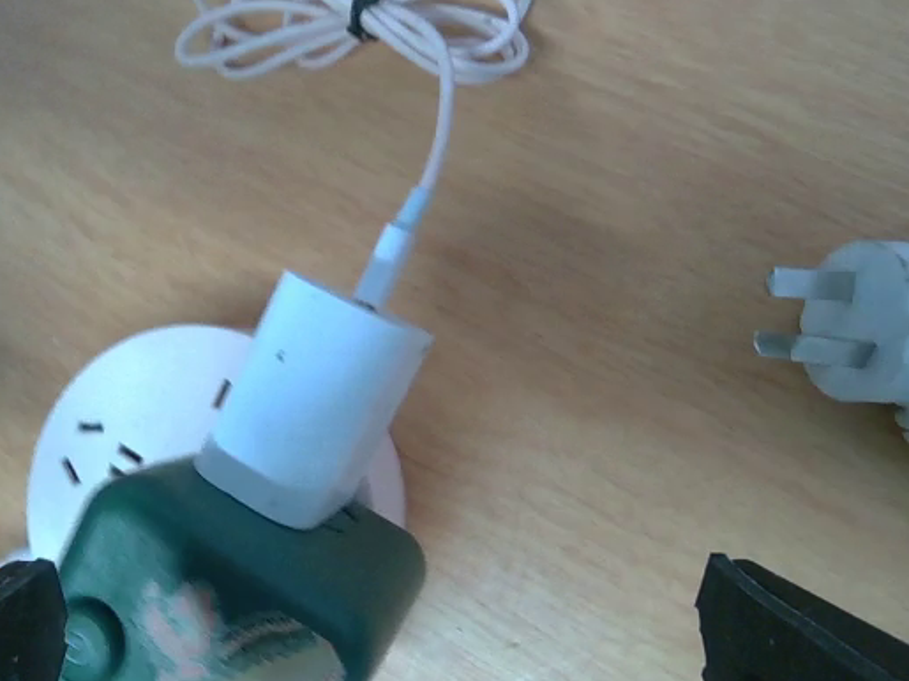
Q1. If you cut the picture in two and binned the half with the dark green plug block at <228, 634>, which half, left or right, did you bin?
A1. left

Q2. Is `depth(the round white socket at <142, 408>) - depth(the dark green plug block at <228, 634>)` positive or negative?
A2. positive

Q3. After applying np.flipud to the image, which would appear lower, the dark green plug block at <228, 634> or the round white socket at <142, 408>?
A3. the round white socket

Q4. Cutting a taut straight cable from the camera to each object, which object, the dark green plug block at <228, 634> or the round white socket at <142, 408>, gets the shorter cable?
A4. the dark green plug block

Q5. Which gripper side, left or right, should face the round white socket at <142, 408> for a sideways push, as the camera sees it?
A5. left

